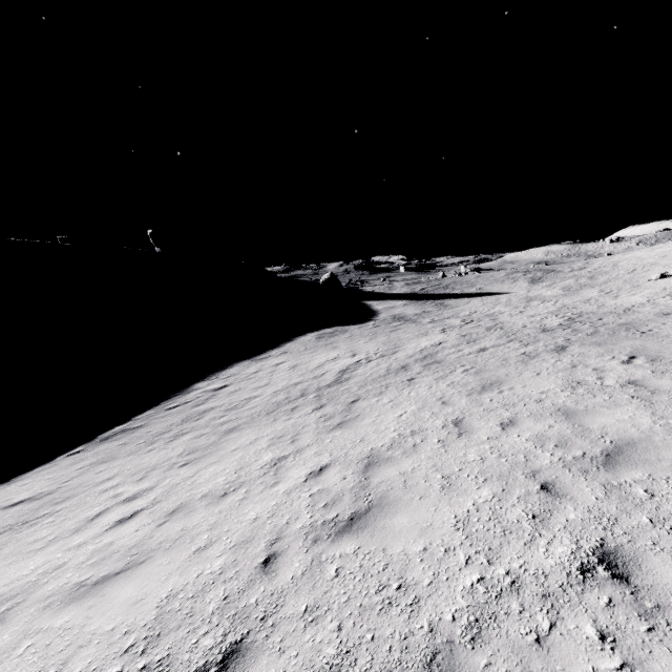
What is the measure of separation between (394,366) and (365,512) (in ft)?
29.0

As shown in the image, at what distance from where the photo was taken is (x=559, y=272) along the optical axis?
136ft

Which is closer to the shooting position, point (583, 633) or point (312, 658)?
point (583, 633)

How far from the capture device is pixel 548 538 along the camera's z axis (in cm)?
403

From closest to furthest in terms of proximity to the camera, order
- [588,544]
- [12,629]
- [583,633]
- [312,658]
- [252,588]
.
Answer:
[583,633], [312,658], [588,544], [252,588], [12,629]

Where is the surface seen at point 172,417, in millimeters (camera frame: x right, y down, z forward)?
(-6731, 3355, 13852)

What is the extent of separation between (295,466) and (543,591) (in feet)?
17.0

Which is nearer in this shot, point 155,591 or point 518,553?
point 518,553

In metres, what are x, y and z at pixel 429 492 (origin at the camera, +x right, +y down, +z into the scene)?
(1.52, 2.55, 5.45)

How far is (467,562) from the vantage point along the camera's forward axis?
4.00m

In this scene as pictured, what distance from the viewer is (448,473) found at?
19.2ft

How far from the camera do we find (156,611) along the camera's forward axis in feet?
14.6

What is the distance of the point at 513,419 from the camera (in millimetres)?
7199

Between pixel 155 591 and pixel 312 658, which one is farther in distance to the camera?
pixel 155 591

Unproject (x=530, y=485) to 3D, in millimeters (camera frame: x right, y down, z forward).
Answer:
(2901, 2228, 5004)

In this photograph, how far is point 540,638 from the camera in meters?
3.03

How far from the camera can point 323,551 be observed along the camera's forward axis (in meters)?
4.79

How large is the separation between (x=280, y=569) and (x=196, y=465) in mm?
5227

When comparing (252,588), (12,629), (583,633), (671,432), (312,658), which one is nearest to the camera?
(583,633)

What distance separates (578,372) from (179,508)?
10368 millimetres

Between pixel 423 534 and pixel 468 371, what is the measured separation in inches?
298

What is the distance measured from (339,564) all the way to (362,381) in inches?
337

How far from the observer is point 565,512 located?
4340 mm
